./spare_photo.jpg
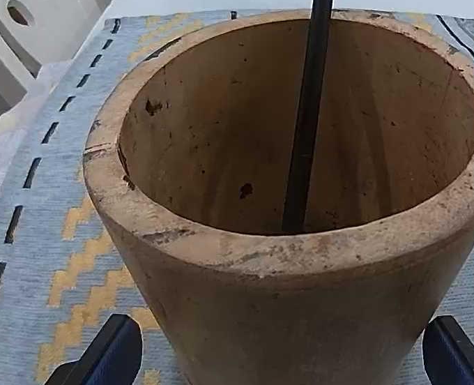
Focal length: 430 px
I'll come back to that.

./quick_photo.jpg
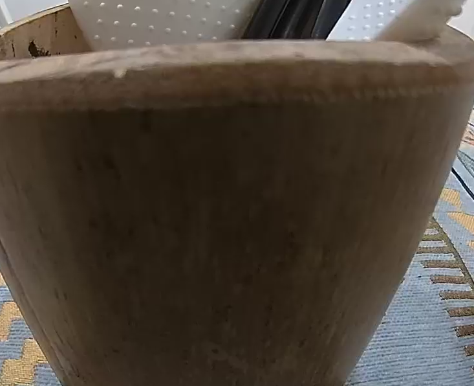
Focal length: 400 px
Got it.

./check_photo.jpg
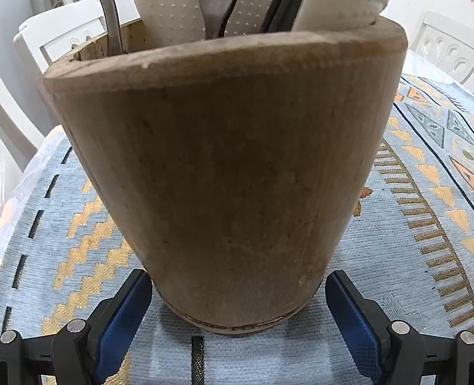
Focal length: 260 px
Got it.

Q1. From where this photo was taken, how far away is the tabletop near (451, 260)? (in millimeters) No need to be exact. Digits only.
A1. 129

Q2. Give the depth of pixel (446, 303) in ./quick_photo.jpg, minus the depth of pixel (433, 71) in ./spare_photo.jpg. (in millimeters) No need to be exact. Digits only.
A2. 71

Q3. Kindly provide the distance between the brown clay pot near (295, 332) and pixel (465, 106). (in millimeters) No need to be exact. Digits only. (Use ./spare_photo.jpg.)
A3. 64

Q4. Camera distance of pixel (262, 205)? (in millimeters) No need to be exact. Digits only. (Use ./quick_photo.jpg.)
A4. 39

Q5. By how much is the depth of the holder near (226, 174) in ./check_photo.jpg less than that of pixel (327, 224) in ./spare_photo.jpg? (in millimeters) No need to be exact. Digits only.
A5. 120

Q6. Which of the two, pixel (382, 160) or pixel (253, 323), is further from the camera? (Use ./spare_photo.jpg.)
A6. pixel (382, 160)

